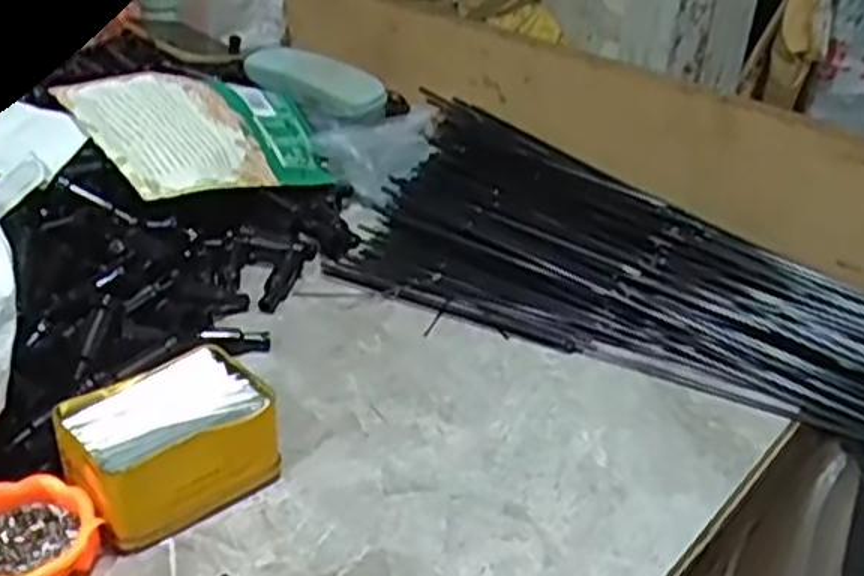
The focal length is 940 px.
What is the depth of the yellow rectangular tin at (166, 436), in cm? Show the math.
Edges: (66, 481), (274, 397)
Actual size ≈ 13.3 cm
Size in pixels = √((274 - 66)² + (481 - 397)²) = 224 px
Depth = focal length × actual size / size in pixels = 940 × 13.3 / 224 = 55.8 cm
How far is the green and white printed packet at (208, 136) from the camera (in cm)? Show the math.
Edges: (49, 90), (333, 181)
Actual size ≈ 26.5 cm
Size in pixels = √((333 - 49)² + (181 - 90)²) = 298 px
Depth = focal length × actual size / size in pixels = 940 × 26.5 / 298 = 83.6 cm
